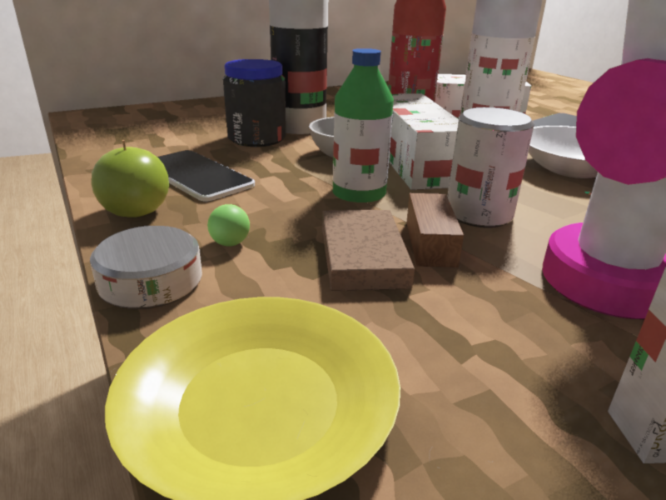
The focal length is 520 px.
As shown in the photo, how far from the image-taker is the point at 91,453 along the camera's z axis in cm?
101.2

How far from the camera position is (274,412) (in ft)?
1.027

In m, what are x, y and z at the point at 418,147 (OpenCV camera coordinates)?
(0.100, -0.121, 0.604)

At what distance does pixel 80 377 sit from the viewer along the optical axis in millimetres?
1191

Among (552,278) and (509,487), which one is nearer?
(509,487)

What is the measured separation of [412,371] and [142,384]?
175mm

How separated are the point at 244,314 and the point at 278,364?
4.9 cm

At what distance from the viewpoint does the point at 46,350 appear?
127.0 centimetres

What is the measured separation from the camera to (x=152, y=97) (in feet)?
3.169

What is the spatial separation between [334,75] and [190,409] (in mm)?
944

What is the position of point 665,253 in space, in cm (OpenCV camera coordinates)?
(28.0, 0.3, 43.4)

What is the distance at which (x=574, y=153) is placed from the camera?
74.4 cm

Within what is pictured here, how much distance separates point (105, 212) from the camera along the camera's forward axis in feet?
1.830

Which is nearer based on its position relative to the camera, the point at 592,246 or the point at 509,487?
the point at 509,487

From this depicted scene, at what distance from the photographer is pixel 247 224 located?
1.600ft

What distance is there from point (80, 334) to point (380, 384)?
1.223 meters

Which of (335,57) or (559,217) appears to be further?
(335,57)
